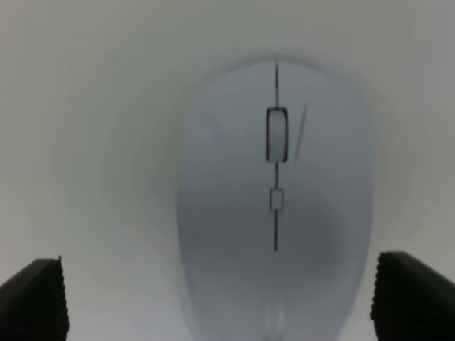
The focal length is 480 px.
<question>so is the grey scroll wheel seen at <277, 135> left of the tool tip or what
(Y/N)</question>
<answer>N</answer>
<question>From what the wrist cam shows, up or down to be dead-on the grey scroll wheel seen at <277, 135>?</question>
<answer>up</answer>
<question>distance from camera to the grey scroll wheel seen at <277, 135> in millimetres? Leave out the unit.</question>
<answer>146</answer>
